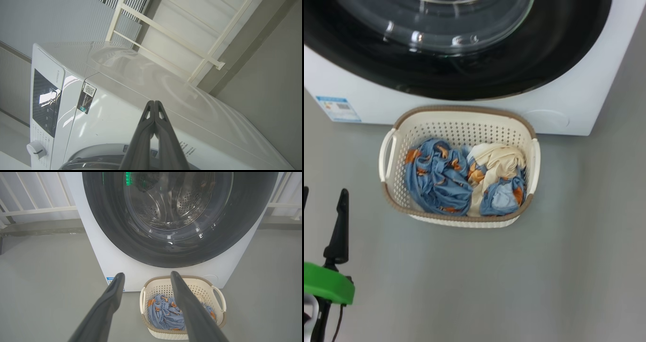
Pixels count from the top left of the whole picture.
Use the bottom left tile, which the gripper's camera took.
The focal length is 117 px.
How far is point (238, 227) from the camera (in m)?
0.33
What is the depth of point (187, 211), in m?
0.39
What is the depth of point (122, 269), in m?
0.48
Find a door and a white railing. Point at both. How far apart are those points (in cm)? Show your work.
Door: at (104, 219), depth: about 32.0 cm
White railing: at (35, 209), depth: about 99.4 cm
Difference in the image plane: about 94.6 cm
Depth difference = 99.4 - 32.0 = 67.4 cm
Distance = sqrt(difference in the image plane^2 + depth difference^2) = sqrt(94.6^2 + 67.4^2) = 116.2 cm
